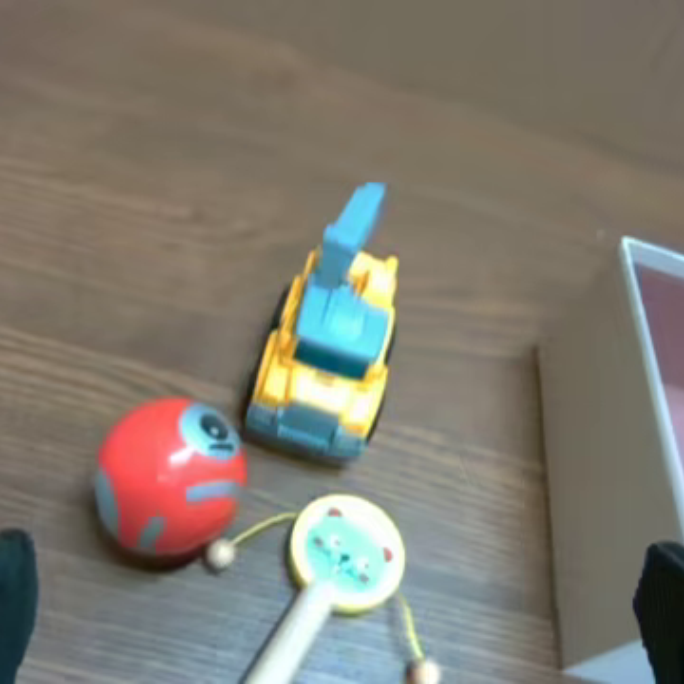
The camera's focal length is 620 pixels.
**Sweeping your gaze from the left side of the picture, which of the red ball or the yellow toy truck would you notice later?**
the yellow toy truck

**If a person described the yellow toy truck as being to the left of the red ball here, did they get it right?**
no

